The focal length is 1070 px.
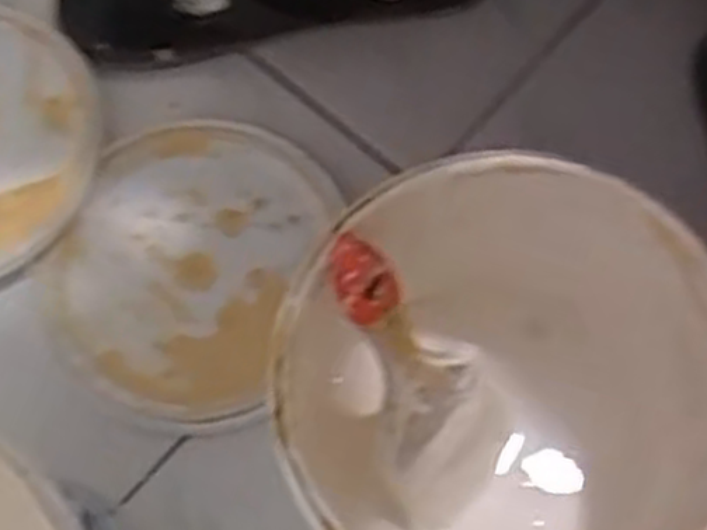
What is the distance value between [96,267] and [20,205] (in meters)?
0.055

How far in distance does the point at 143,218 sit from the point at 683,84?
317 mm

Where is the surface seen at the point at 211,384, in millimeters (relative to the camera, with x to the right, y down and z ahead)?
(-77, 65, 579)

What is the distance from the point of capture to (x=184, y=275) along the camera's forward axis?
1.956 feet

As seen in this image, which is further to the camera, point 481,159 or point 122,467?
point 122,467

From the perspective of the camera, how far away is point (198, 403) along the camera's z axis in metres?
0.575

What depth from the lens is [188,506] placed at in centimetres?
55.7

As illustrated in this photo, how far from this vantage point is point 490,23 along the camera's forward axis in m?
0.639

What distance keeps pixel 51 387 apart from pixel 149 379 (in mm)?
51

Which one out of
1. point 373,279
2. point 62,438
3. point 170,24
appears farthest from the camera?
point 170,24

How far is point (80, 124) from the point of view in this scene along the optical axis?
613 mm

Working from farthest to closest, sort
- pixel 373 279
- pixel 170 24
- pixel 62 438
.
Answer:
pixel 170 24
pixel 62 438
pixel 373 279

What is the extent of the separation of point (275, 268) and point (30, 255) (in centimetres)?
13.2

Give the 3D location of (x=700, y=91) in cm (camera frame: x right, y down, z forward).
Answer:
(19.8, -9.9, 61.4)

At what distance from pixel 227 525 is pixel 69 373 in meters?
0.116

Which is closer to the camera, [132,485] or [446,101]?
[132,485]

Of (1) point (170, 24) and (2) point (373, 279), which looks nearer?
(2) point (373, 279)

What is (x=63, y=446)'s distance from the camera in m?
0.557

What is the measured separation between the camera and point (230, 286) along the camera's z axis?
59.6 cm

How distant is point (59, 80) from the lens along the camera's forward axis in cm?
63.3

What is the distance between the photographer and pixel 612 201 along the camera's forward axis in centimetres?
42.2

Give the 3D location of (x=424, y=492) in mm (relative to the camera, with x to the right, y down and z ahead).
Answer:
(34, 110, 513)

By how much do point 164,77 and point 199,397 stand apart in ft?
0.622
